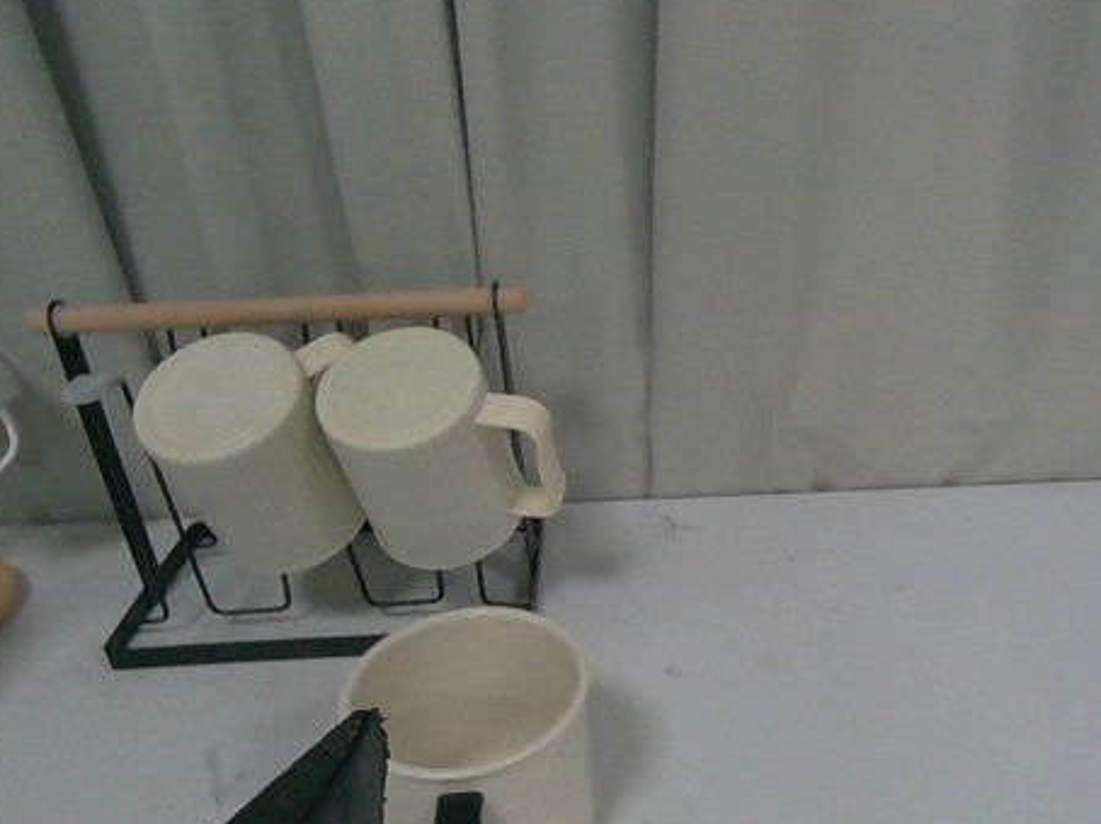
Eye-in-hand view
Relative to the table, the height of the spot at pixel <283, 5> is 31 cm.
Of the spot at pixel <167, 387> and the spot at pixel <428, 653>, the spot at pixel <428, 653> is lower.
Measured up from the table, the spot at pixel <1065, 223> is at 19 cm.
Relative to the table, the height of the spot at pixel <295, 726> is 0 cm.
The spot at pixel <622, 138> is 24 cm above the table.
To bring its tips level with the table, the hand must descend 26 cm.
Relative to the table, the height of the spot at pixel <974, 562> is 0 cm.
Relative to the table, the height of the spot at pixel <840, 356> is 11 cm.
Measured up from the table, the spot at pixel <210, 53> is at 29 cm.
